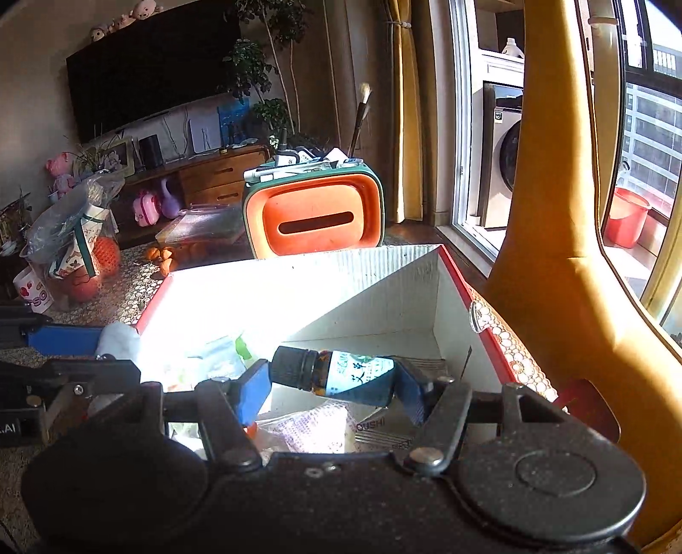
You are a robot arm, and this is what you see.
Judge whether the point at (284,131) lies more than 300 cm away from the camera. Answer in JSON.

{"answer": false}

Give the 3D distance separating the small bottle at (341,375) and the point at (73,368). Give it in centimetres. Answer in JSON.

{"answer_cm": 12.0}

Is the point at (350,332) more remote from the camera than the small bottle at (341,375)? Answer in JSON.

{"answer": true}

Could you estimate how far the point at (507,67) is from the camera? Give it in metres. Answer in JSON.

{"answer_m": 1.127}

